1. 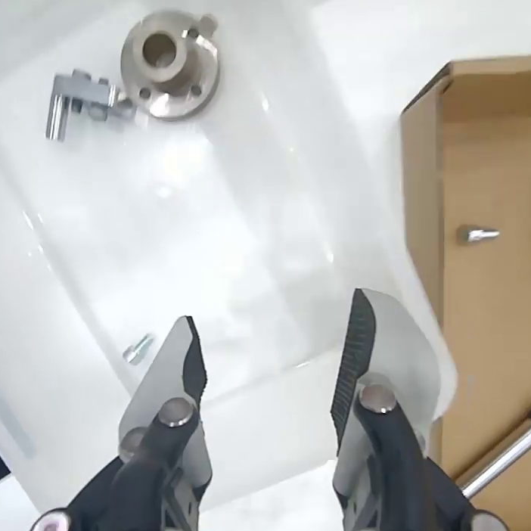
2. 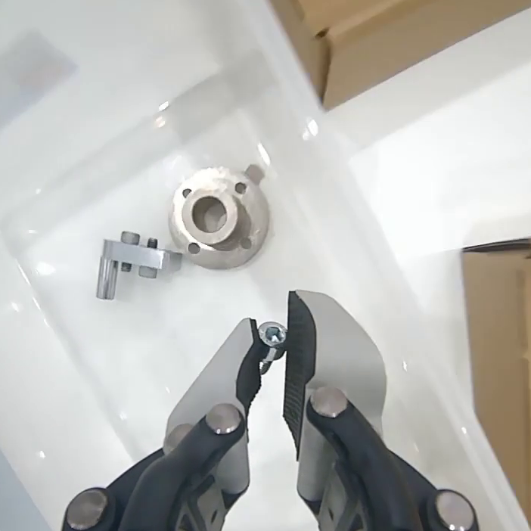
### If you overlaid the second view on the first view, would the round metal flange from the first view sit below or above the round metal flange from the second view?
Above.

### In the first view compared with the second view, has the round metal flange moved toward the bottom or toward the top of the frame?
Toward the top.

